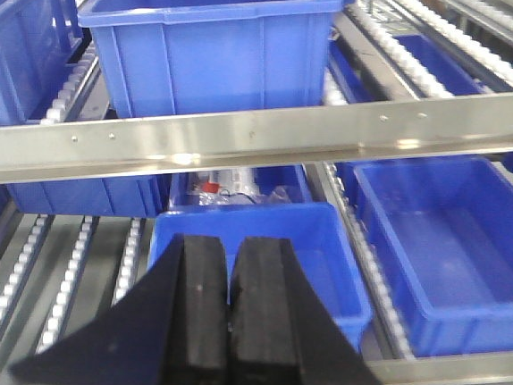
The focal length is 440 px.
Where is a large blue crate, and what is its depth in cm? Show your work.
Pixel: (189, 44)
Opposite edges: (96, 46), (327, 46)
Size in the image = 327 − 96 = 231 px
Physical size ≈ 31.7 cm
Distance from the camera = focal length × physical size ÷ size in the image = 440 × 31.7 ÷ 231 = 60.4 cm
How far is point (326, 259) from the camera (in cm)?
104.2
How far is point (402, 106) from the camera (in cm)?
64.6
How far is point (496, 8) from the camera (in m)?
1.050
